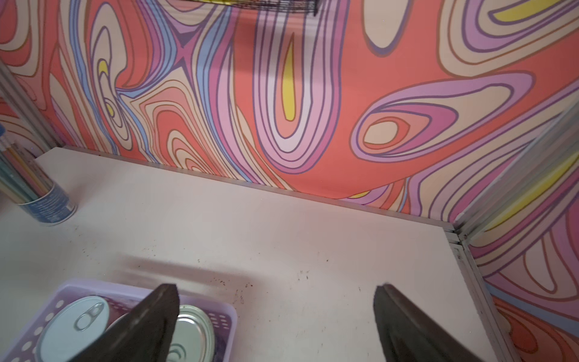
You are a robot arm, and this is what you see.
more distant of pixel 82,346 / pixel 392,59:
pixel 392,59
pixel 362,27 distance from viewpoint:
33.0 centimetres
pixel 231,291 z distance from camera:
36.7 centimetres
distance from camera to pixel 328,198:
54.6 centimetres
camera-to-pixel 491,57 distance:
31.3 centimetres
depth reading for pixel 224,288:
37.0 centimetres
